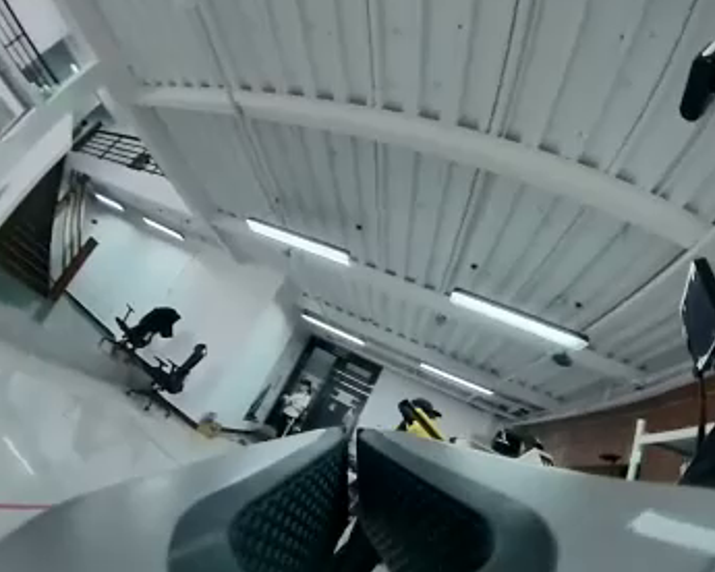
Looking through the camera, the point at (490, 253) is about 250 centimetres away.
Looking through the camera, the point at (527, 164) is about 149 centimetres away.
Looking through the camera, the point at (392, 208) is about 258 centimetres away.
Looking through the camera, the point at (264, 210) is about 361 centimetres away.
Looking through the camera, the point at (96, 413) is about 283 centimetres away.
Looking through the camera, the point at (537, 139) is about 147 centimetres away.
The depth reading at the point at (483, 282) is 288 centimetres.
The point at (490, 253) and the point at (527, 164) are 110 centimetres apart.
